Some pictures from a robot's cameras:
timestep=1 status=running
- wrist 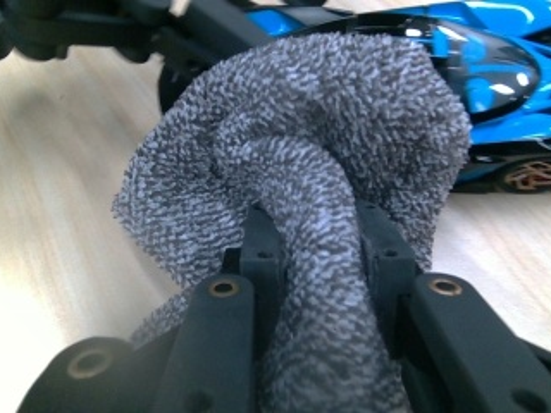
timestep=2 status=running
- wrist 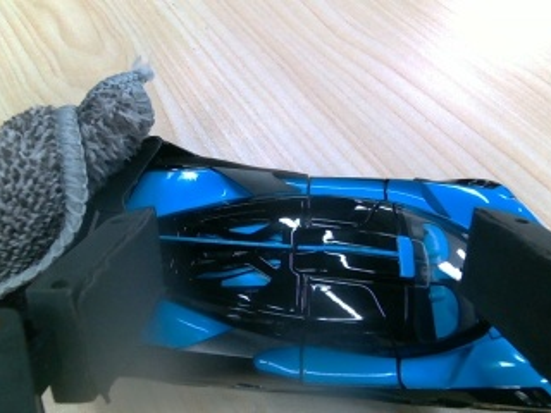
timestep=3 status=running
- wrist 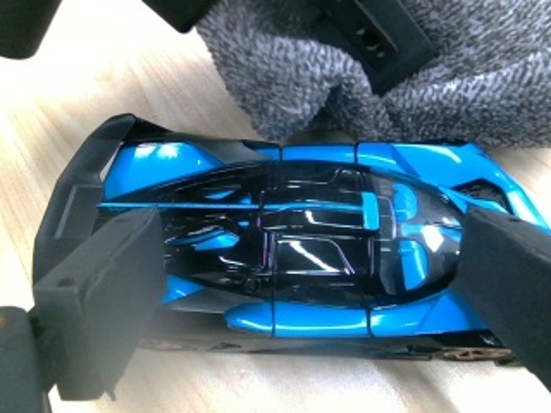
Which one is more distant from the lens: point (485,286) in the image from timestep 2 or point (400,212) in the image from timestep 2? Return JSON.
{"estimate": "point (400,212) in the image from timestep 2"}
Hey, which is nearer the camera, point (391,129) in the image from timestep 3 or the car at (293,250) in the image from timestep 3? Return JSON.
{"estimate": "car at (293,250) in the image from timestep 3"}
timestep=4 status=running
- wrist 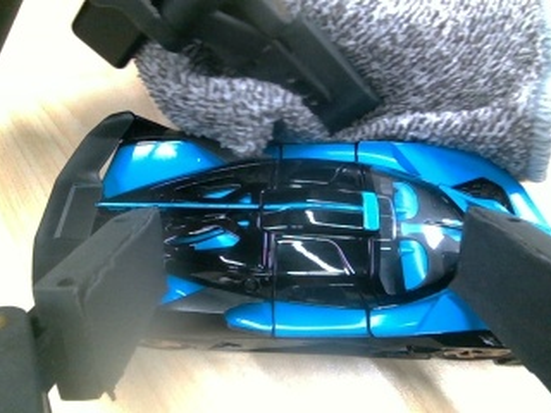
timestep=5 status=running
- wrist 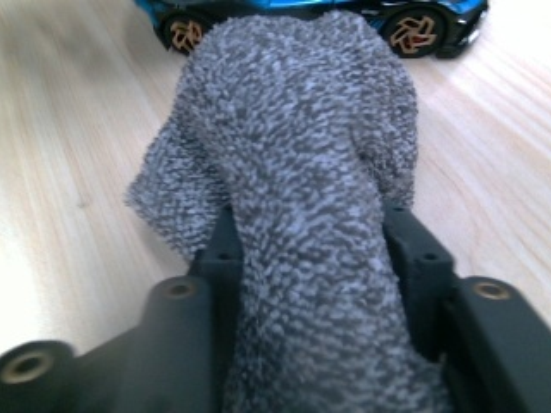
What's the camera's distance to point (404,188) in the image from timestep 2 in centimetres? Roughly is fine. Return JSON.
{"estimate_cm": 12}
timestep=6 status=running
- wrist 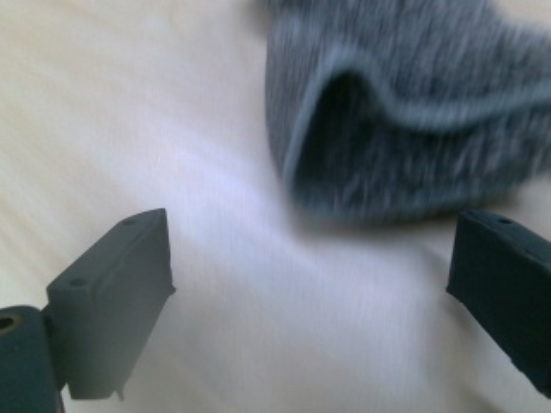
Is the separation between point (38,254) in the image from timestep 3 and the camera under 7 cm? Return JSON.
{"estimate": false}
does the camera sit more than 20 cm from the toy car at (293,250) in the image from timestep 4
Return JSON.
{"estimate": false}
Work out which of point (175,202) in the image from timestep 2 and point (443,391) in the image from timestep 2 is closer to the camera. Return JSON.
{"estimate": "point (443,391) in the image from timestep 2"}
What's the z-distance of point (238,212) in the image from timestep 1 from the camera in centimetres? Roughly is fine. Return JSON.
{"estimate_cm": 9}
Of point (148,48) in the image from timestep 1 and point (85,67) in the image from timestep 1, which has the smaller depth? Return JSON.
{"estimate": "point (148,48) in the image from timestep 1"}
